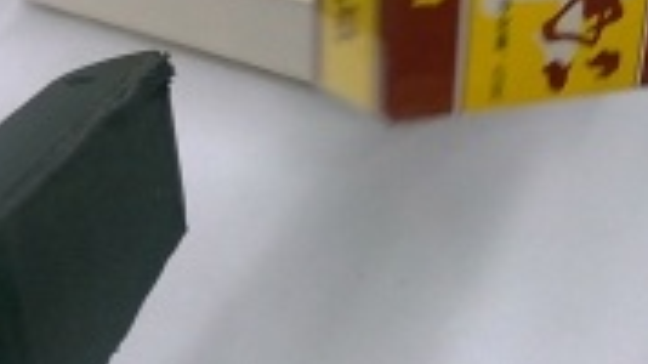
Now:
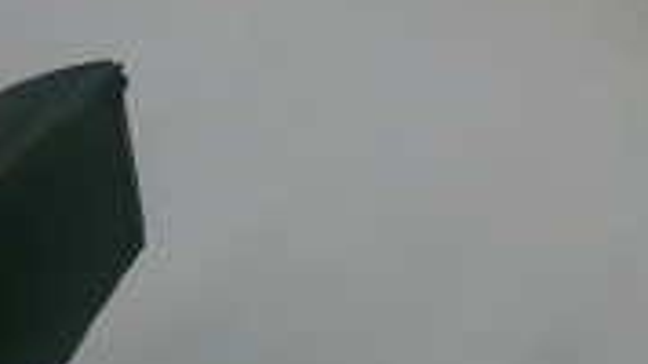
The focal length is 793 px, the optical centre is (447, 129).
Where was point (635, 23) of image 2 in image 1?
[314, 286]
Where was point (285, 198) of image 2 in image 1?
out of view
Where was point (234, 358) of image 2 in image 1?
out of view
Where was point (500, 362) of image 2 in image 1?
out of view
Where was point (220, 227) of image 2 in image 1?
out of view
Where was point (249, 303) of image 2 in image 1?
out of view
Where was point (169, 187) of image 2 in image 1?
out of view
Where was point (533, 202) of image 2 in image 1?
out of view
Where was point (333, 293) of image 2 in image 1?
out of view
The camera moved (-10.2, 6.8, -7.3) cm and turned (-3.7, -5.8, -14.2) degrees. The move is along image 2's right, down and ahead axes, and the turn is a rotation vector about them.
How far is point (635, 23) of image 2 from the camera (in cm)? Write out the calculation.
Match in image 1: (314, 286)
Lens distortion: small
Without the rotation = (314, 286) rotated by (3.7, 5.8, 14.2) degrees = (368, 205)
Parallax in x = 368 - 635 = -267 px
Pixels from centre = 368 - 447 = -79 px
Depth = (focal length * move right - pixels from centre * move ahead) / parallax = (793 * (-10.2) - (-79) * (-7.3)) / (-267) = (-8088.6 - 576.7) / (-267) = -8665.3 / (-267) = 32.5 cm
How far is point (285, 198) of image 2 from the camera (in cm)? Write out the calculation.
Match in image 1: out of view, so can't triangulate
Depth ≈ 24.6 cm
